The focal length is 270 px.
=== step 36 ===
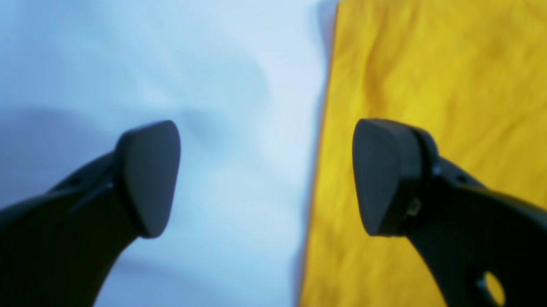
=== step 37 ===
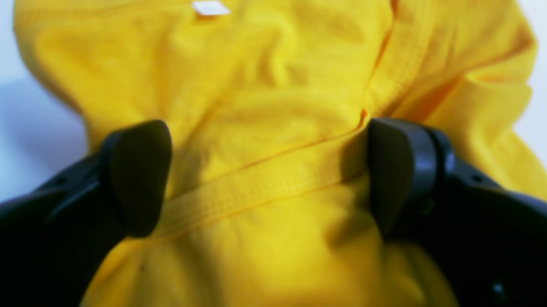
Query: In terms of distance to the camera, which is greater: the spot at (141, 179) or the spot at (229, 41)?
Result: The spot at (229, 41) lies farther out.
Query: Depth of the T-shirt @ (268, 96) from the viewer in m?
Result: It's roughly 0.104 metres from the lens.
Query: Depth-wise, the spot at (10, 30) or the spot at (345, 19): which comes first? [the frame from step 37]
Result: The spot at (345, 19), it seems.
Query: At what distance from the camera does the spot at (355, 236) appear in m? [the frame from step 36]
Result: It's 0.191 metres away.
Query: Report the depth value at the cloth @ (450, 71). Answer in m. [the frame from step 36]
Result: I'd estimate 0.178 metres.
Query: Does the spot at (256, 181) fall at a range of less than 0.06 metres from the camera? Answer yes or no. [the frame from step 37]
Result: no
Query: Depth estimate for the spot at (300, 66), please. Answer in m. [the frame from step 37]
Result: It's 0.109 metres away.
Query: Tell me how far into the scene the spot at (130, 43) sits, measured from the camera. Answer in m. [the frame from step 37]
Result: Approximately 0.118 metres.
